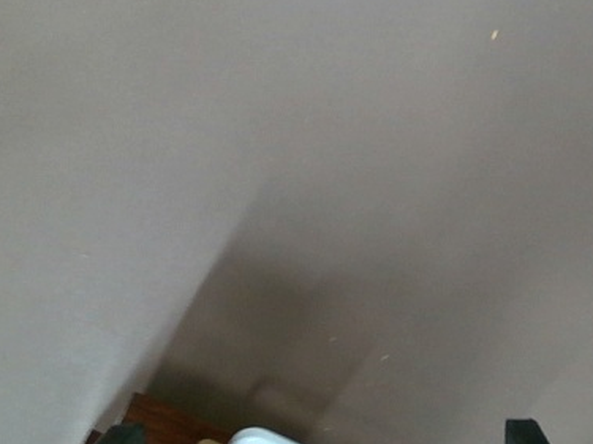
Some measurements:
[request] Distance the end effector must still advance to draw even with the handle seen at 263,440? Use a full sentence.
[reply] Along where the gripper points, the separation between its tips and the handle seen at 263,440 is 26.8 cm.
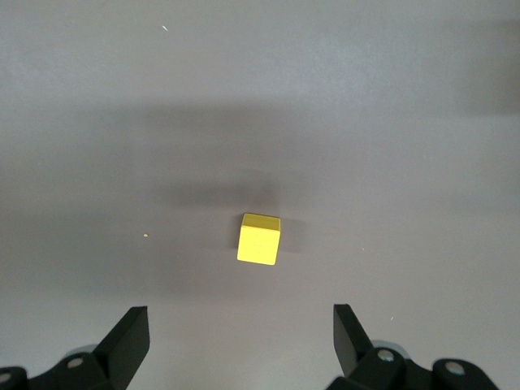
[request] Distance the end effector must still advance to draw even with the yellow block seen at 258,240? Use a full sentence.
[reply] Along where the gripper points, the separation between its tips and the yellow block seen at 258,240 is 23.3 cm.
